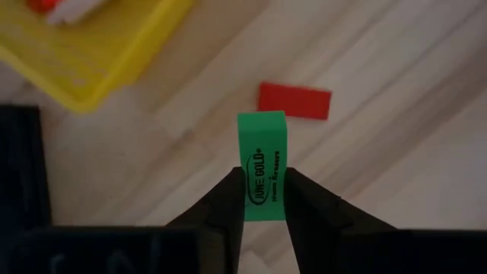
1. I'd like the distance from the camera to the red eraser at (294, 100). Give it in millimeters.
around 163 mm
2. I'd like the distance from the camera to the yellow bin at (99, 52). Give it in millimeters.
around 148 mm
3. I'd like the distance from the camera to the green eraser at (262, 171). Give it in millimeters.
around 98 mm
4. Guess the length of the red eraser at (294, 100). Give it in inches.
around 1.9 in
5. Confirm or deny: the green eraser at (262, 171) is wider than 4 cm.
no
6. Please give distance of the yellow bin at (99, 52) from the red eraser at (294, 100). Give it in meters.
around 0.125 m
